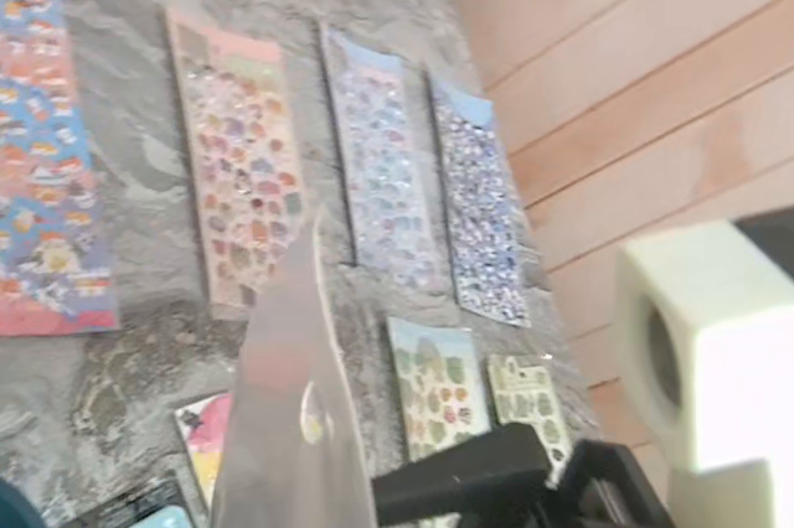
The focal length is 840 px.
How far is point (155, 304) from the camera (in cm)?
45.4
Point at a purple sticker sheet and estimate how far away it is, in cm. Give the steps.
Pixel: (481, 197)
Edge pixels: (471, 94), (495, 318)
Span in the image = √((495 − 471)² + (318 − 94)²) = 225 px
True span ≈ 20.7 cm
Depth = focal length × true span / span in the image = 840 × 20.7 / 225 = 77.3 cm
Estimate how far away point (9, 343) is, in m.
0.389
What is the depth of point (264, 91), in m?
0.569
